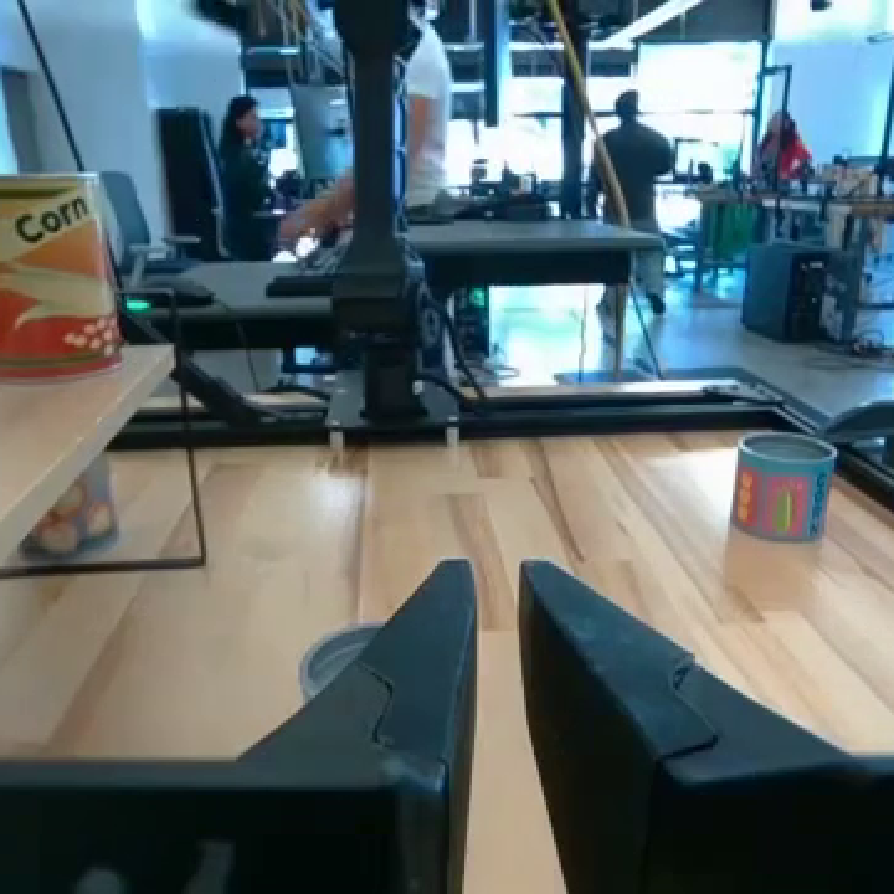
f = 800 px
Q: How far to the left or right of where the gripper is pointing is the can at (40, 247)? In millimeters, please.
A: 200 millimeters to the left
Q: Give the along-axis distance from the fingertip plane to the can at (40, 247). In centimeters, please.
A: about 29.7 centimeters
